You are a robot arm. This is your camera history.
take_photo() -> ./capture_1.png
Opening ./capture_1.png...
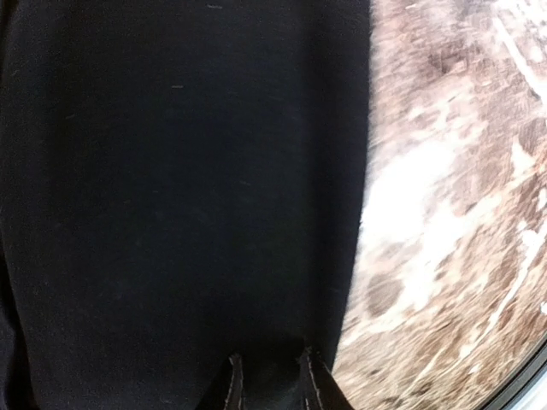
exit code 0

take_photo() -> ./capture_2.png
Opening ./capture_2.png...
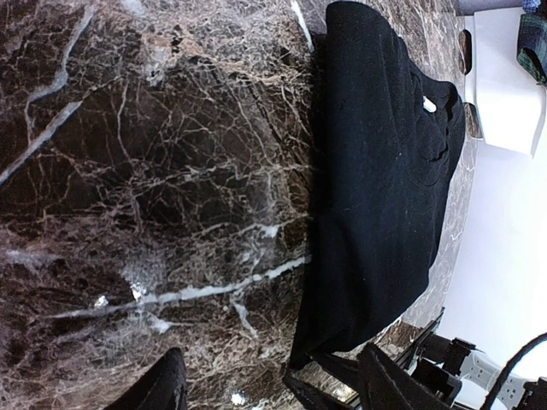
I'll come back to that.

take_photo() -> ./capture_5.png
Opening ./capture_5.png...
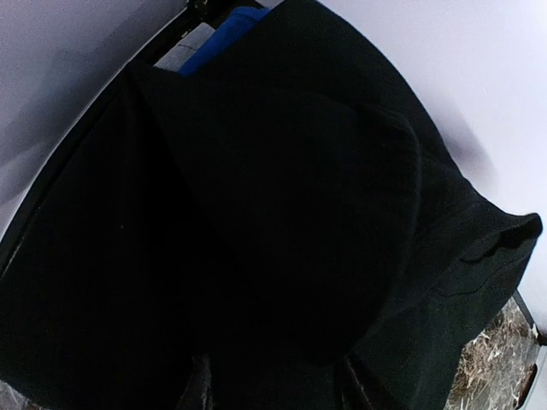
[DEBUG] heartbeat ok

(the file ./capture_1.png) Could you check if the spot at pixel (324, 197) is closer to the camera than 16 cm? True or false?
true
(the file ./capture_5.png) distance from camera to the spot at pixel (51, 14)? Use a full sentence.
The spot at pixel (51, 14) has a depth from the camera of 8.8 cm.
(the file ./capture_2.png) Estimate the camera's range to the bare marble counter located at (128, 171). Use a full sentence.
The distance from the camera to the bare marble counter located at (128, 171) comes out to 9.5 cm.
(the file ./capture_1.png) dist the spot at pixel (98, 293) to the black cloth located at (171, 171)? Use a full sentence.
distance from the spot at pixel (98, 293) to the black cloth located at (171, 171) is roughly 4.7 cm
